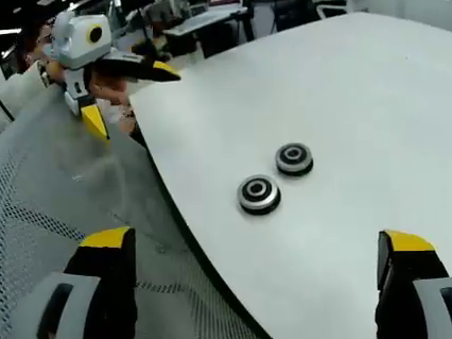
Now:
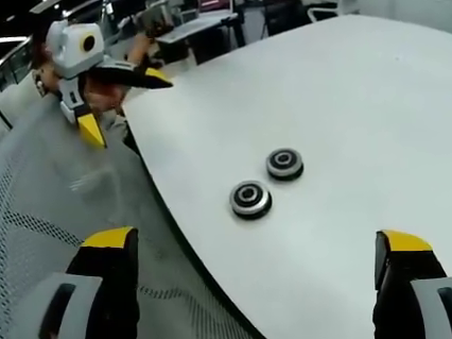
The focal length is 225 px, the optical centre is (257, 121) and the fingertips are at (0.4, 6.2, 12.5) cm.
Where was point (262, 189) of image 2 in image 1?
[271, 184]
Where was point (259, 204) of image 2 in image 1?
[268, 199]
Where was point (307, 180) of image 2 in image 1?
[316, 176]
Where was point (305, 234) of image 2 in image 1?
[313, 231]
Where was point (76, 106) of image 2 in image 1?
[80, 97]
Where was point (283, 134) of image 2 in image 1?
[292, 129]
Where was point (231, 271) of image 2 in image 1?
[237, 267]
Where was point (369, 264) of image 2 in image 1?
[374, 263]
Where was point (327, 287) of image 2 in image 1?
[333, 286]
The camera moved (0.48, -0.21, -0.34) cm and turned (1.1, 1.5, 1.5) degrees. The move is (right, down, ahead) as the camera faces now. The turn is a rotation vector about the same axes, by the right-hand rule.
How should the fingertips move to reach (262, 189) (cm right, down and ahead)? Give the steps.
Match in image 1: (271, 184)
Lens distortion: small
Corrected for the turn = (271, 184) rotated by (-1.1, -1.5, -1.5) degrees = (267, 188)
Disparity in x = 267 - 262 = 5 px, too small to triangulate
Estimated depth: about 22.9 cm
Right of the camera: about 0.5 cm
Down from the camera: about 7.1 cm
Offset = (right, down, depth) - fingertips = (0.5, 7.1, 22.9) - (0.4, 6.2, 12.5) = (0.1, 0.9, 10.4) cm
Between the fingers? no
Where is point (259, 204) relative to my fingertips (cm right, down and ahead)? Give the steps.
Match in image 1: (268, 199)
Lens distortion: small
Corrected for the turn = (268, 199) rotated by (-1.1, -1.5, -1.5) degrees = (264, 204)
Disparity in x = 264 - 259 = 5 px, too small to triangulate
Estimated depth: about 21.5 cm
Right of the camera: about 0.2 cm
Down from the camera: about 8.3 cm
Offset = (right, down, depth) - fingertips = (0.2, 8.3, 21.5) - (0.4, 6.2, 12.5) = (-0.2, 2.1, 9.0) cm
Between the fingers? no
